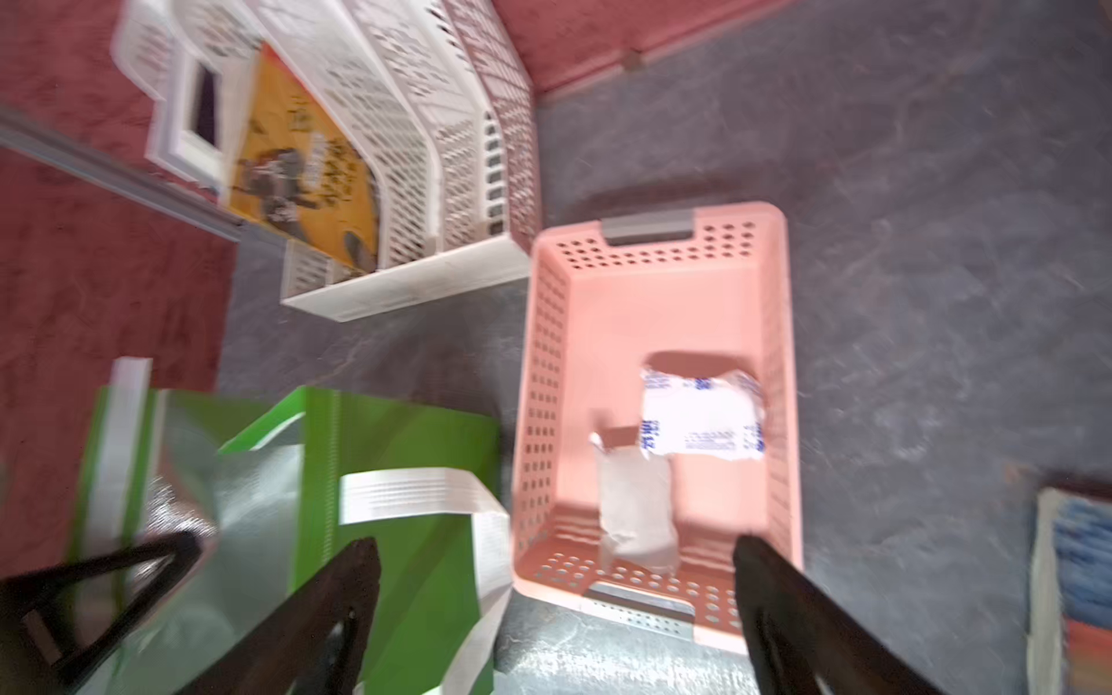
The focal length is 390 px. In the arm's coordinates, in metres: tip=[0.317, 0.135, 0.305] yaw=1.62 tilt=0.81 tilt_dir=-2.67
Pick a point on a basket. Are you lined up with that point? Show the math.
Basket: pixel (631, 295)
Going straight down, the gripper lands at: (677, 480)
Gap right in the picture ~ -0.034 m
Gap up in the picture ~ 0.173 m
Picture right, in the arm's axes = (cos(yaw), sin(yaw)) = (cos(1.62), sin(1.62)) = (-0.049, 0.999)
Picture up, in the arm's axes = (-sin(yaw), cos(yaw)) = (-0.999, -0.049)
Move = gap right * picture right + gap up * picture up = -0.034 * (-0.049, 0.999) + 0.173 * (-0.999, -0.049) = (-0.171, -0.042) m
Target = tip + move = (0.317, 0.135) + (-0.171, -0.042) = (0.146, 0.093) m
Distance to move = sqrt((-0.171)**2 + (-0.042)**2) = 0.176 m
Lined up (within 0.02 m)? 0.176 >= 0.02, so no
